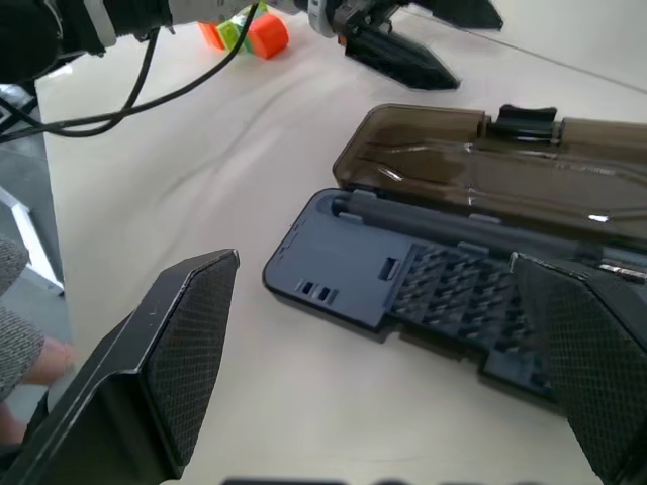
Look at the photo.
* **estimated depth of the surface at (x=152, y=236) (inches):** 12.1
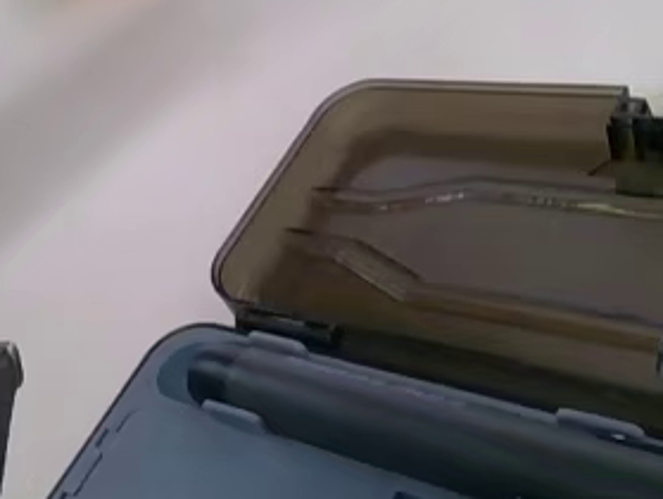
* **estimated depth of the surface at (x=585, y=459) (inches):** 6.7
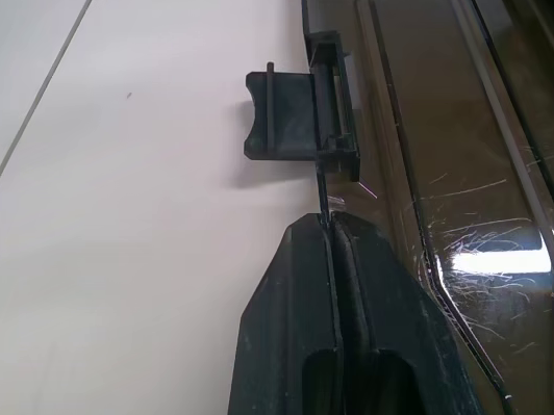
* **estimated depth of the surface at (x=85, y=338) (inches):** 4.2
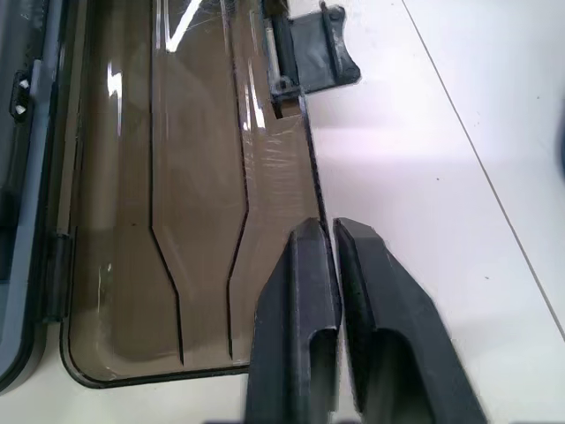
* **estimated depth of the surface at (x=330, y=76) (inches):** 4.7
